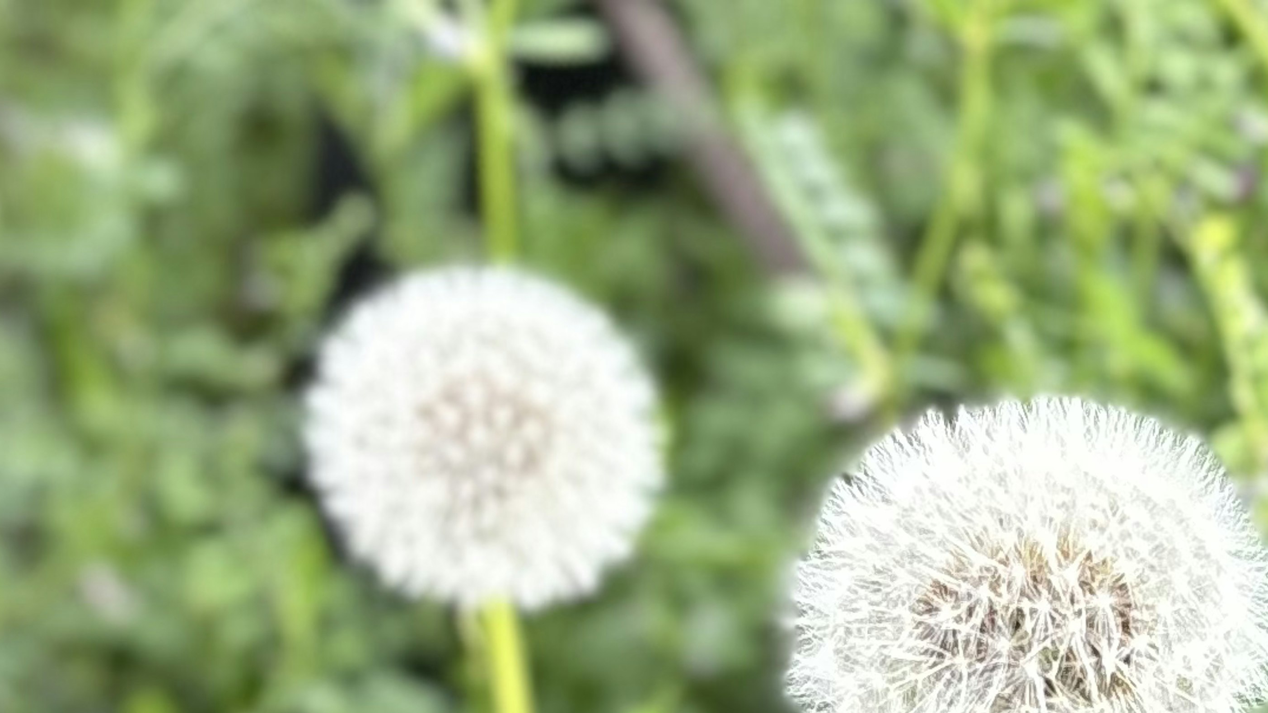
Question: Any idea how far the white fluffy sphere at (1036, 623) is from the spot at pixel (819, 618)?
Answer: approximately 19 mm

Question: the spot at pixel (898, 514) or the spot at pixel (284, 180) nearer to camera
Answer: the spot at pixel (898, 514)

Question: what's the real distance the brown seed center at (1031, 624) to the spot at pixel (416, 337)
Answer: approximately 144 mm

